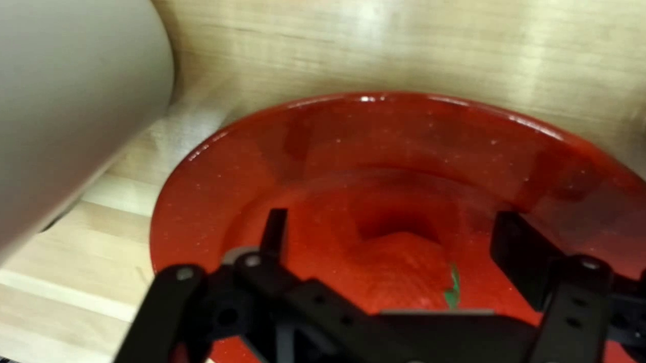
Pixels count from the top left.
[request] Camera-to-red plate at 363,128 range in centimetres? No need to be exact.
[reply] roughly 13 centimetres
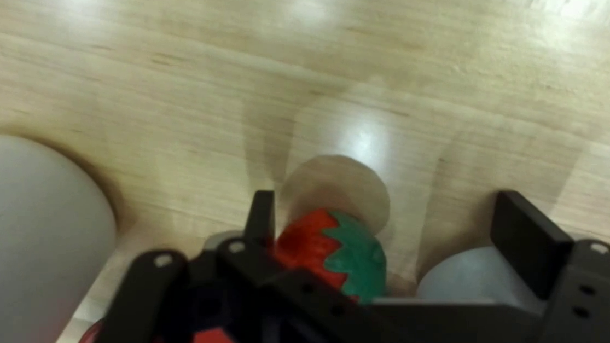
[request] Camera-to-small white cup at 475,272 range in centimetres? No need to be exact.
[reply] roughly 15 centimetres
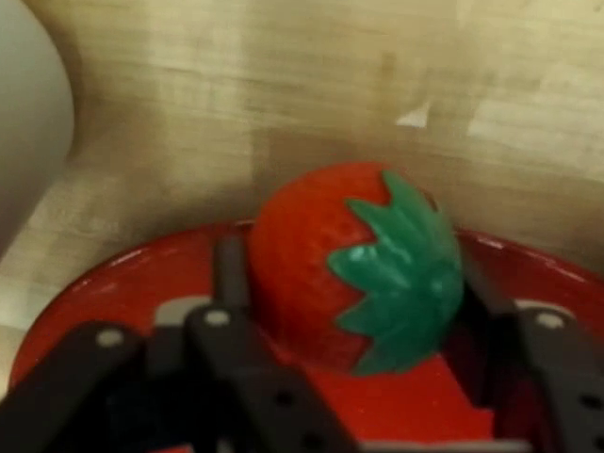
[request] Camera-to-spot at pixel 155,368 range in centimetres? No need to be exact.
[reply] roughly 12 centimetres
